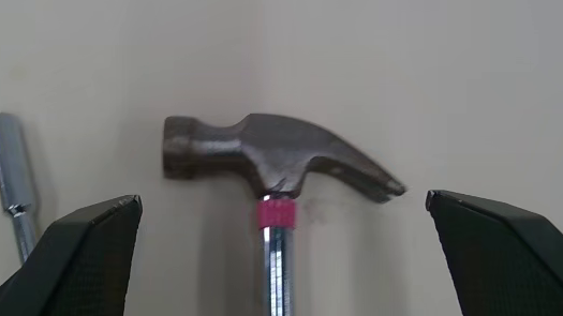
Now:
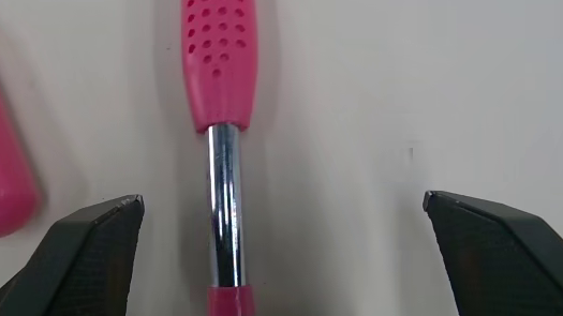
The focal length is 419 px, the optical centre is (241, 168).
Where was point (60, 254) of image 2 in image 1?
on the gripper
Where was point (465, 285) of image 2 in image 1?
on the gripper
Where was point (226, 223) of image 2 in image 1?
moved
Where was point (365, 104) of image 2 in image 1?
out of view
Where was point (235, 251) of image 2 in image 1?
moved
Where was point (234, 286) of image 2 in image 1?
moved
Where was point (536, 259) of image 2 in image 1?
on the gripper
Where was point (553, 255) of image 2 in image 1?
on the gripper
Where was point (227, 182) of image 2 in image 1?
moved
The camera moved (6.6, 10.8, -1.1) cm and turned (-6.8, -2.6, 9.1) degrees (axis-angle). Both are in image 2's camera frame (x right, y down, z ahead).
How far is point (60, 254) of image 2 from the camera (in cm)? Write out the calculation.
In image 1: it moves with the camera, so can't triangulate
Depth ≈ 6.6 cm
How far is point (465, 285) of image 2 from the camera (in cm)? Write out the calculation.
In image 1: it moves with the camera, so can't triangulate
Depth ≈ 8.4 cm
